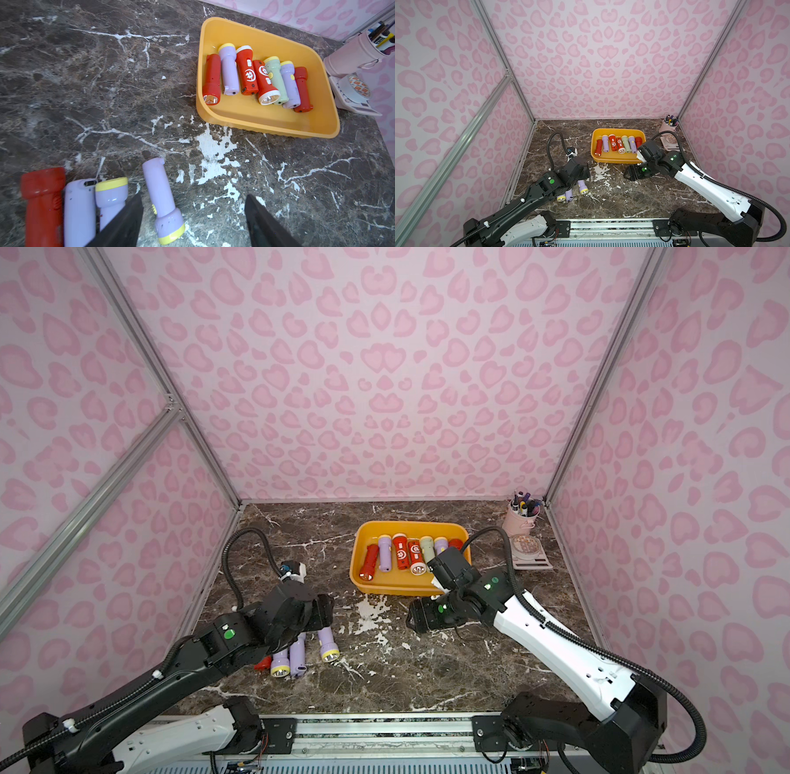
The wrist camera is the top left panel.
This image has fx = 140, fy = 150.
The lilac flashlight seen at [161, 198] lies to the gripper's left.
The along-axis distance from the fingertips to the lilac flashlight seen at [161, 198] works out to 86 millimeters.
